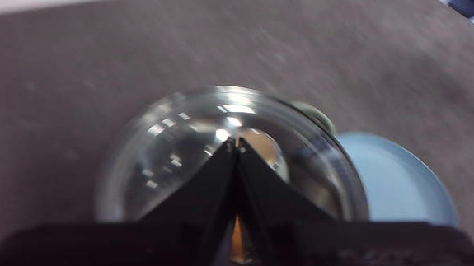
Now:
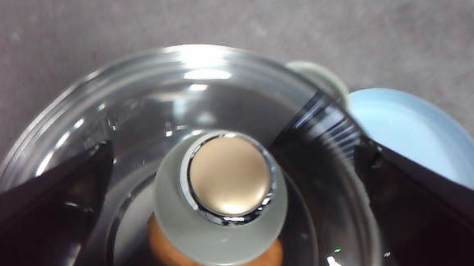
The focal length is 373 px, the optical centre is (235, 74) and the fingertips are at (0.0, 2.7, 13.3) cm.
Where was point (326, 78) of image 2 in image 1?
[318, 116]
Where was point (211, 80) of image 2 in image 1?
[239, 112]
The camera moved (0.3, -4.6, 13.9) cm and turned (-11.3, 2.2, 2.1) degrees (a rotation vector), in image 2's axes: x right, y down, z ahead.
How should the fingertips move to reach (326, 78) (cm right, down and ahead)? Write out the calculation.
In image 1: (318, 116)
Lens distortion: small
Corrected for the turn = (318, 116) rotated by (11.3, -2.2, -2.1) degrees = (303, 39)
Parallax in y = 39 - 78 = -39 px
Pixels from centre = 39 - 74 = -35 px
Depth = (focal length * move down - pixels from centre * move ahead) / parallax = (373 * (-4.6) - (-35) * 13.9) / (-39) = (-1715.8 - (-486.5)) / (-39) = -1229.3 / (-39) = 31.5 cm
Right of the camera = (x - centre x) * depth / focal length = (326 - 235) * 31.5 / 373 = 7.7 cm
Down from the camera = (y - centre y) * depth / focal length = (78 - 74) * 31.5 / 373 = 0.3 cm
Offset = (right, down, depth) - fingertips = (7.7, 0.3, 31.5) - (0.0, 2.7, 13.3) = (7.7, -2.4, 18.2) cm
Would closing now pinch that exact spot? no
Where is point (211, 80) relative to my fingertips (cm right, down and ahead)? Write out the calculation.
In image 1: (239, 112)
Lens distortion: small
Corrected for the turn = (239, 112) rotated by (11.3, -2.2, -2.1) degrees = (225, 38)
Parallax in y = 38 - 80 = -42 px
Pixels from centre = 38 - 74 = -36 px
Depth = (focal length * move down - pixels from centre * move ahead) / parallax = (373 * (-4.6) - (-36) * 13.9) / (-42) = (-1715.8 - (-500.4)) / (-42) = -1215.4 / (-42) = 28.9 cm
Right of the camera = (x - centre x) * depth / focal length = (211 - 235) * 28.9 / 373 = -1.9 cm
Down from the camera = (y - centre y) * depth / focal length = (80 - 74) * 28.9 / 373 = 0.5 cm
Offset = (right, down, depth) - fingertips = (-1.9, 0.5, 28.9) - (0.0, 2.7, 13.3) = (-1.9, -2.2, 15.6) cm
Would closing now pinch that exact spot? no
